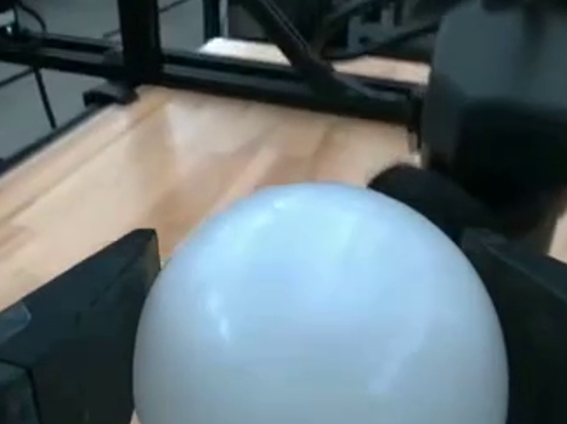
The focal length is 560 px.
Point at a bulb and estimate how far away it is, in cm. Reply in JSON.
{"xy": [320, 342], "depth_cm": 7.5}
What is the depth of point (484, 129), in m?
0.158
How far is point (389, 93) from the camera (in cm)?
55.1
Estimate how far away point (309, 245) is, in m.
0.084
